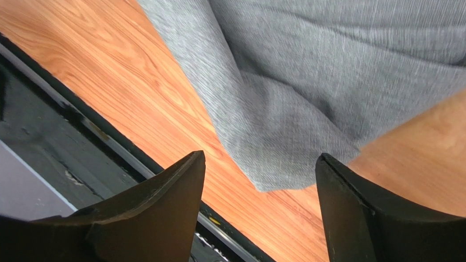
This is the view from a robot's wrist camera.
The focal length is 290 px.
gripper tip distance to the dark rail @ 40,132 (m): 0.31
